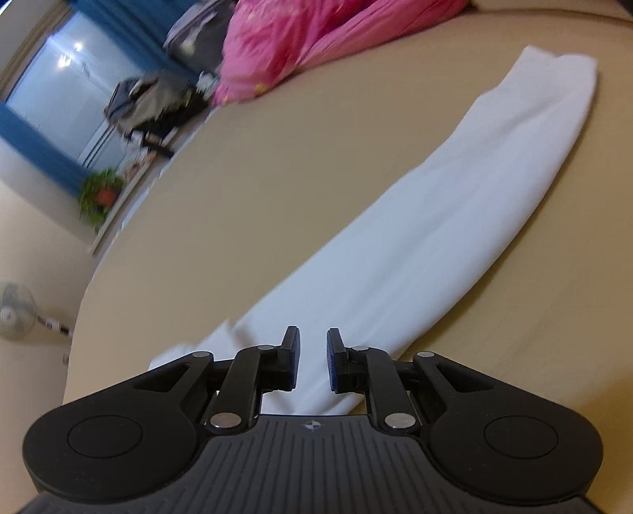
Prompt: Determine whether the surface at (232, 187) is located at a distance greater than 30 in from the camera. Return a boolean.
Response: False

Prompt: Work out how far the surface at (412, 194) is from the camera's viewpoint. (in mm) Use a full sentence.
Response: The camera is separated from the surface at (412, 194) by 227 mm.

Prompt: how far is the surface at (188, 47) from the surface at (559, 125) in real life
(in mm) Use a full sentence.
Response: A straight line from the surface at (559, 125) to the surface at (188, 47) would be 2005 mm long.

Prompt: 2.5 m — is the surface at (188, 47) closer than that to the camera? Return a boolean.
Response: True

